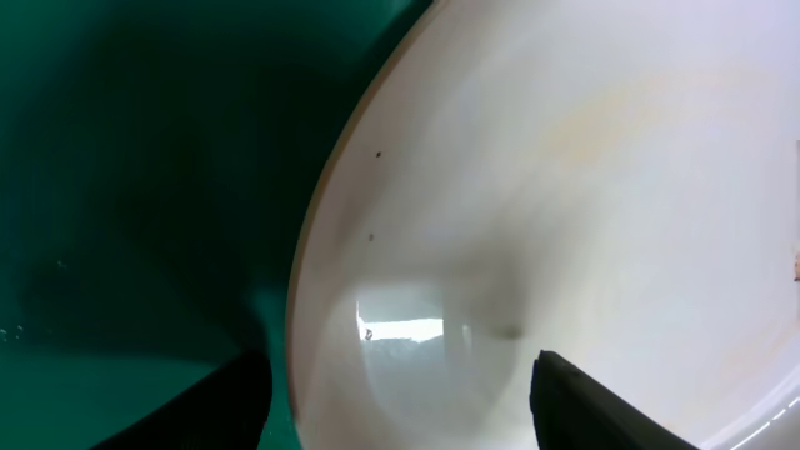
Give the two-axis move, ignoring depth, that centers the gripper on the white plate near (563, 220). In centimetres, please.
Shift 4.1 cm right and 3.0 cm up.

Tell me how much farther the gripper must advance to line up with the white plate. In centimetres, please.
2.0 cm from the fingertips.

